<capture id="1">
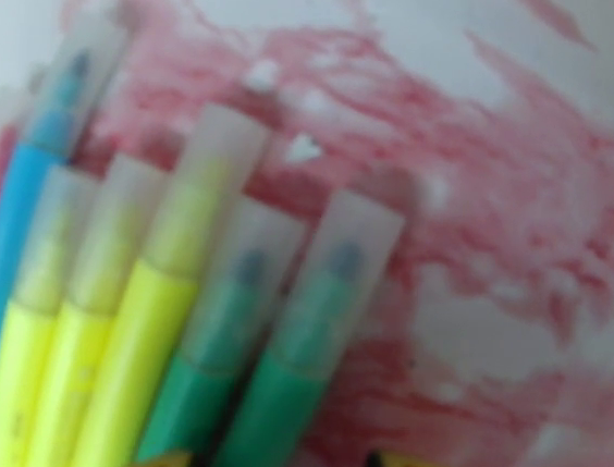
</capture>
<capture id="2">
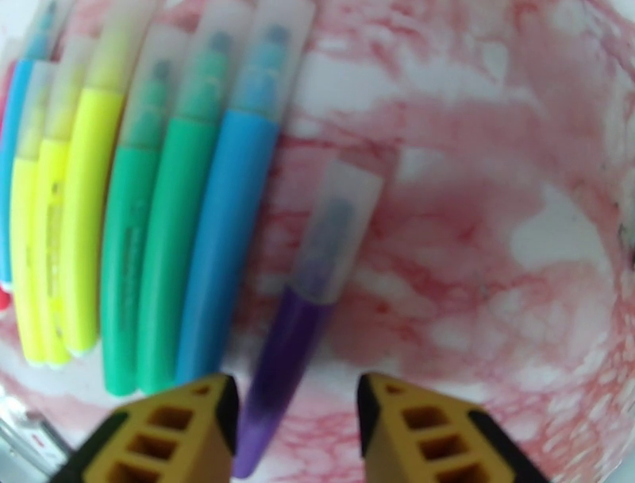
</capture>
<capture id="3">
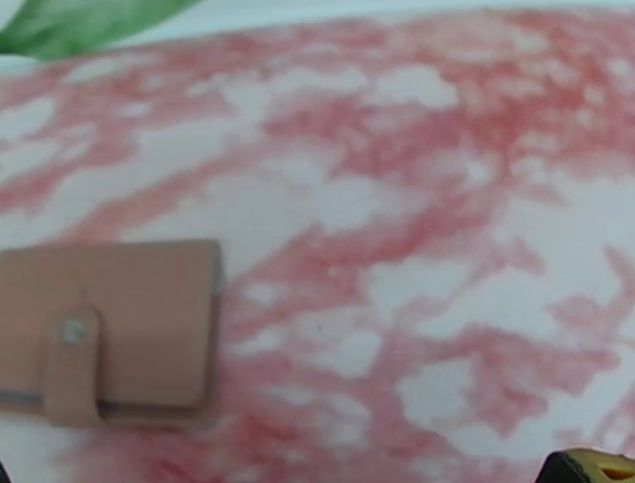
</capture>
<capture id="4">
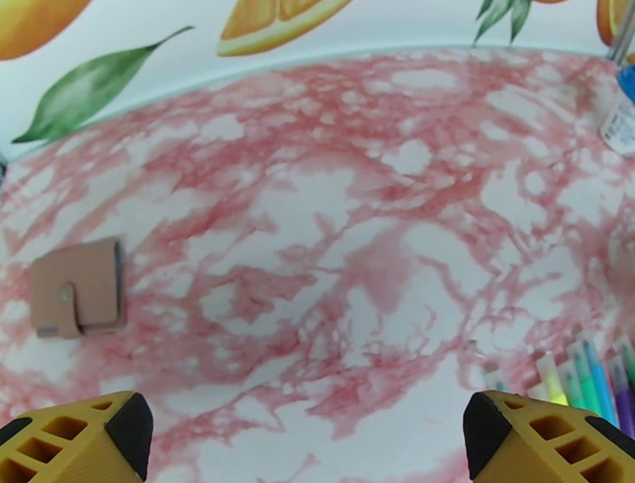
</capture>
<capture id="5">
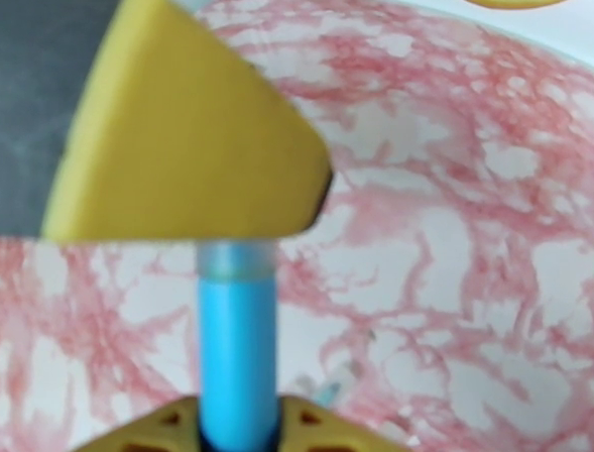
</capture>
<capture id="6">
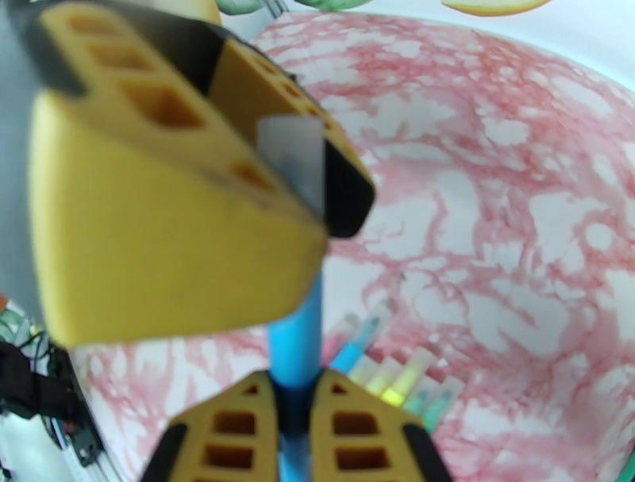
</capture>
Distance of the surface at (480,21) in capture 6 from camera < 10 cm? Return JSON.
{"value": false}

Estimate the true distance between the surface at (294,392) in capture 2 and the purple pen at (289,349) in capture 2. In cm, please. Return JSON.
{"value_cm": 2.0}

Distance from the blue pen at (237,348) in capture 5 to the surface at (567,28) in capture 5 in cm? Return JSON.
{"value_cm": 46.9}

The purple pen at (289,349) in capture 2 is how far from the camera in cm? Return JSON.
{"value_cm": 9.3}

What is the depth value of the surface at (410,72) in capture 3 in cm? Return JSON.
{"value_cm": 34.0}

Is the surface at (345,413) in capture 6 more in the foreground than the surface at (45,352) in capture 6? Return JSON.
{"value": true}

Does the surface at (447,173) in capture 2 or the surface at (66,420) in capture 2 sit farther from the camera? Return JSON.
{"value": "surface at (66,420) in capture 2"}

